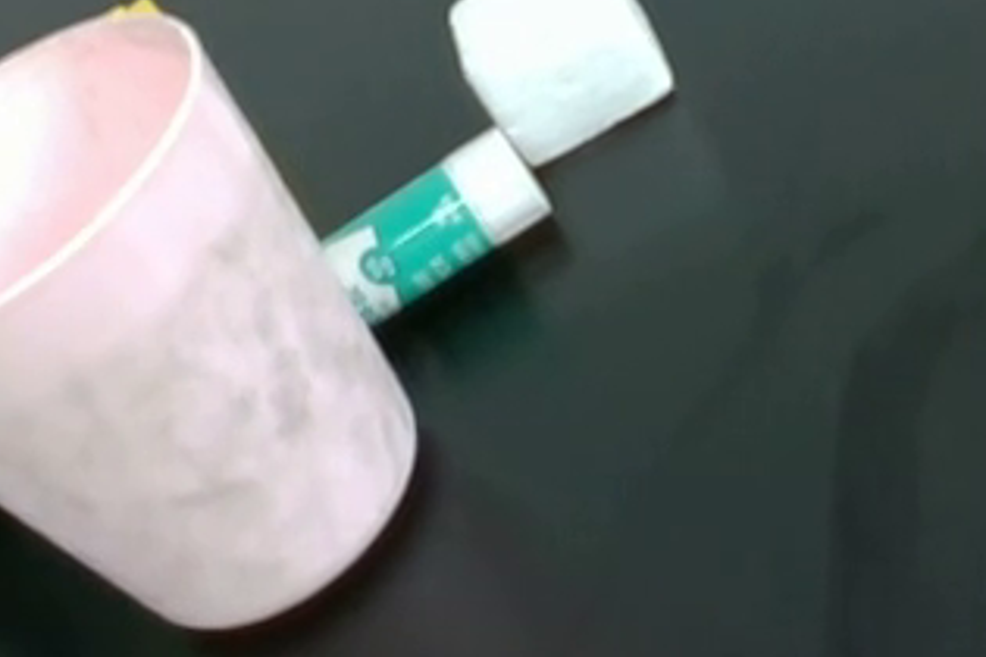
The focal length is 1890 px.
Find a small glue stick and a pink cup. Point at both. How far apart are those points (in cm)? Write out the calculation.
Small glue stick: at (424, 226), depth ≈ 32.5 cm
Pink cup: at (120, 342), depth ≈ 24.7 cm
Gap across the image ≈ 3.7 cm
Depth gap = 32.5 - 24.7 = 7.8 cm
Distance = sqrt(gap across the image^2 + depth gap^2) = sqrt(3.7^2 + 7.8^2) = 8.6 cm
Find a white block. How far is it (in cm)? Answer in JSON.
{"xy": [558, 42], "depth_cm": 33.8}
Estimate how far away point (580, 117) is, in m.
0.34
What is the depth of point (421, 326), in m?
0.33
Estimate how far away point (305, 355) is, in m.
0.27
